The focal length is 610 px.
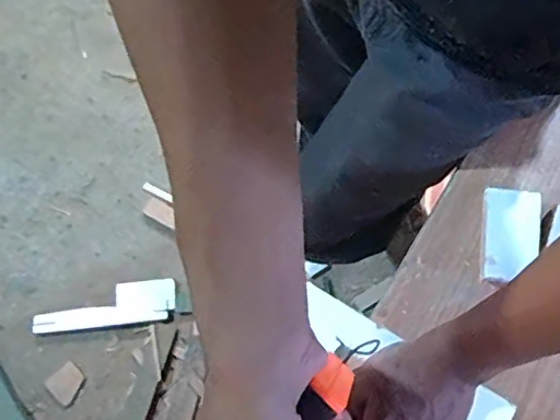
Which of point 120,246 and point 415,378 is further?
point 120,246

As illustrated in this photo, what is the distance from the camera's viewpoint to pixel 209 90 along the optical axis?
0.248 meters

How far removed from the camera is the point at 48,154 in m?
1.326

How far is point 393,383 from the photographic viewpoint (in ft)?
1.482

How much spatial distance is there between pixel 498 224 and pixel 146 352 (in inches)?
34.69

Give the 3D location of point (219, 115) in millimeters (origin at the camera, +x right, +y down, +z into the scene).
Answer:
(-25, -38, 249)

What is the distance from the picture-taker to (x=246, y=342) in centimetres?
26.1

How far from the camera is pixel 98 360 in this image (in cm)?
122.1

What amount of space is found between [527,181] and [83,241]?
972 millimetres

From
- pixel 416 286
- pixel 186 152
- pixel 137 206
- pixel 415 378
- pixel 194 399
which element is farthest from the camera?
pixel 137 206

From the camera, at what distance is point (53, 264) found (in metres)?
1.262

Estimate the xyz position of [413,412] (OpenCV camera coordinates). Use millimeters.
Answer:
(98, 148, 439)

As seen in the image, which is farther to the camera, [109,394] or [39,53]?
[39,53]

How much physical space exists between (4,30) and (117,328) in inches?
28.33

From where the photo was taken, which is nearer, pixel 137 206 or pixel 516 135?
pixel 516 135

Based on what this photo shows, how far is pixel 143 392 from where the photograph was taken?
1207 mm

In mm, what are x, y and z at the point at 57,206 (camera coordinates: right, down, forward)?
(-463, -8, 1297)

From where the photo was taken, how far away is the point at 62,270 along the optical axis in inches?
49.60

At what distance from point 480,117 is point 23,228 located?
3.446 feet

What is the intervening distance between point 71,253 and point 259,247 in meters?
1.098

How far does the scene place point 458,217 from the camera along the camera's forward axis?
53.3 centimetres

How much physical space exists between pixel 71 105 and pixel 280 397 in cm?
121.2

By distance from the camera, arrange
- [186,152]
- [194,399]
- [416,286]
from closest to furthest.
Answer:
[186,152] < [416,286] < [194,399]
